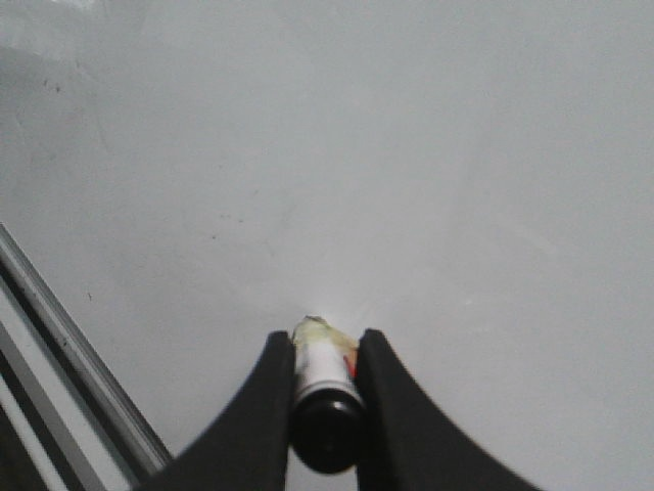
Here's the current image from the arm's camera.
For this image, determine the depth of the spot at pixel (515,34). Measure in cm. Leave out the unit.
17.1
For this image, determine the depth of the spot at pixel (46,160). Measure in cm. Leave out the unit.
30.9
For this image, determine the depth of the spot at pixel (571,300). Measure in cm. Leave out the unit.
16.2
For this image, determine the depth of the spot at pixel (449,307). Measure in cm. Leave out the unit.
18.0
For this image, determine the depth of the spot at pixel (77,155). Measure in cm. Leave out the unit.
29.2
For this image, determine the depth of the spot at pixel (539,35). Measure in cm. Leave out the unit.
16.7
